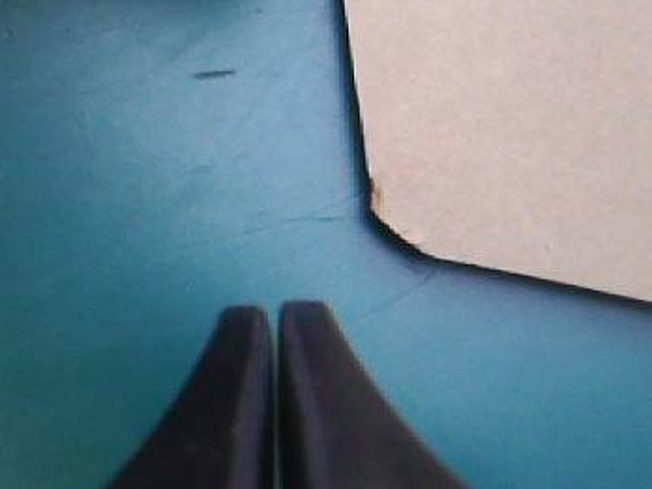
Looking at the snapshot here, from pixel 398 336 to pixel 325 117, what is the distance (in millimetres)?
51

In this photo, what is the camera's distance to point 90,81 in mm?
205

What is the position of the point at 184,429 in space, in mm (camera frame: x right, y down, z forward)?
(-13, 17, 88)

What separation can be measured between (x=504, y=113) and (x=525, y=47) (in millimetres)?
17

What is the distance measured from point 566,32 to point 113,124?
4.21 inches

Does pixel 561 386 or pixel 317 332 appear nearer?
pixel 317 332

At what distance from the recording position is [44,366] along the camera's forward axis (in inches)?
7.84

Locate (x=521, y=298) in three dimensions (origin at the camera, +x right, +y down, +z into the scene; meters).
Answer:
(0.043, 0.012, 0.210)

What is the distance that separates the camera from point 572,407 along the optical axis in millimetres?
210

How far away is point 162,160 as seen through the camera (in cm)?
20.5

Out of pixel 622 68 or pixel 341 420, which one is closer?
pixel 341 420

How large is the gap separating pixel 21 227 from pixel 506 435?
0.114 meters

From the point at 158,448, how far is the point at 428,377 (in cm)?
12.8

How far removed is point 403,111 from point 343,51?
0.020 meters

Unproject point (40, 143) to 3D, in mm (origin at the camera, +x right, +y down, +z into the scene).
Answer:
(-64, -22, 203)

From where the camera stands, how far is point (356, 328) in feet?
0.677

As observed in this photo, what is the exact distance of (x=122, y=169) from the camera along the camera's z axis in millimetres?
204

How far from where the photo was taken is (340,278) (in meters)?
0.207

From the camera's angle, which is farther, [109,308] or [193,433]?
[109,308]

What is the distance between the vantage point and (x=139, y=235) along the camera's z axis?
20.3cm

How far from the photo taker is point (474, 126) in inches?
8.36
